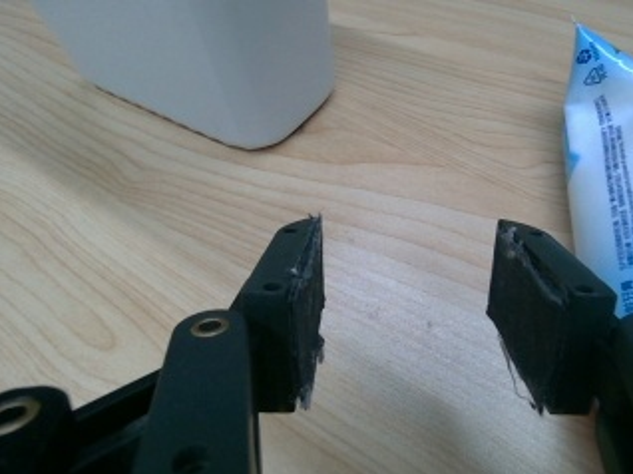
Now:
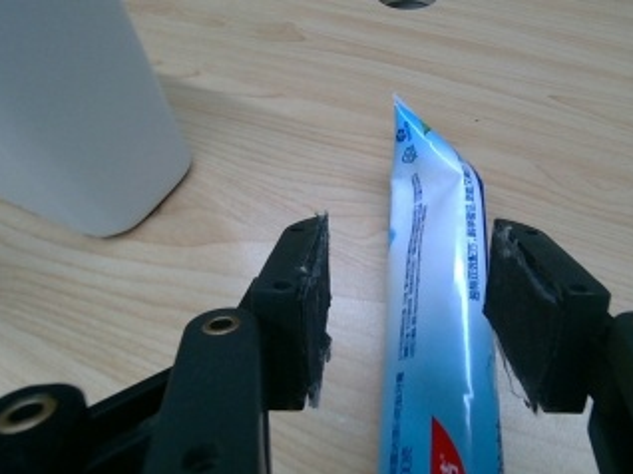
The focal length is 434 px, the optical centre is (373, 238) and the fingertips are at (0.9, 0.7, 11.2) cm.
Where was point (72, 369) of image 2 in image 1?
[228, 269]
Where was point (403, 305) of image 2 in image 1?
[612, 218]
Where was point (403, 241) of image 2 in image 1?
[594, 161]
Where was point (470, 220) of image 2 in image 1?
out of view
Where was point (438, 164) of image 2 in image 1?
out of view
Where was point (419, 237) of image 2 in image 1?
[619, 154]
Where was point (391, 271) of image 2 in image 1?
[577, 194]
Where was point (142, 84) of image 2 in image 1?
out of view
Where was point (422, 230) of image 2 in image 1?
[622, 147]
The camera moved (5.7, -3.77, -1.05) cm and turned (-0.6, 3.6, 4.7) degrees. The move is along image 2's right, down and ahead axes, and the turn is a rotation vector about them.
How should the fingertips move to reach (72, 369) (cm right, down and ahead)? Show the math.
Match in image 1: (228, 269)
Lens distortion: small
With the camera's turn undone = (228, 269) rotated by (0.6, -3.6, -4.7) degrees = (200, 278)
Shift in x = 200 - 72 = 128 px
Pixels from centre = 200 - 373 = -173 px
Depth = (focal length · move right - pixels from centre · move ahead) / shift = (434 · 5.7 - (-173) · (-1.05)) / 128 = (2473.8 - 181.65) / 128 = 2292.15 / 128 = 17.9 cm
Right of the camera = (x - centre x) · depth / focal length = (72 - 373) · 17.9 / 434 = -12.4 cm
Down from the camera = (y - centre y) · depth / focal length = (369 - 238) · 17.9 / 434 = 5.4 cm
Offset = (right, down, depth) - fingertips = (-12.4, 5.4, 17.9) - (0.9, 0.7, 11.2) = (-13.3, 4.7, 6.7) cm
Would closing now pinch that exact spot? no
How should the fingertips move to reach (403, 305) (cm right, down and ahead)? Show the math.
Match in image 1: (612, 218)
Lens distortion: small
With the camera's turn undone = (612, 218) rotated by (0.6, -3.6, -4.7) degrees = (575, 196)
Shift in x = 575 - 403 = 172 px
Pixels from centre = 575 - 373 = 202 px
Depth = (focal length · move right - pixels from centre · move ahead) / shift = (434 · 5.7 - 202 · (-1.05)) / 172 = (2473.8 - (-212.1)) / 172 = 2685.9 / 172 = 15.6 cm
Right of the camera = (x - centre x) · depth / focal length = (403 - 373) · 15.6 / 434 = 1.1 cm
Down from the camera = (y - centre y) · depth / focal length = (305 - 238) · 15.6 / 434 = 2.4 cm
Offset = (right, down, depth) - fingertips = (1.1, 2.4, 15.6) - (0.9, 0.7, 11.2) = (0.2, 1.7, 4.4) cm
Would closing now pinch that exact spot? no
